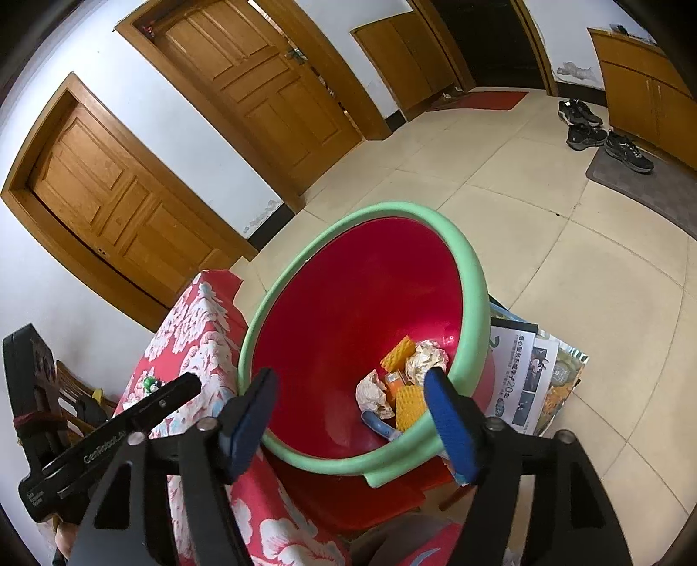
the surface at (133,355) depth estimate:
1.56 metres
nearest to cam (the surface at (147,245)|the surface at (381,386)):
The surface at (381,386)
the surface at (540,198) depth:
0.75 metres
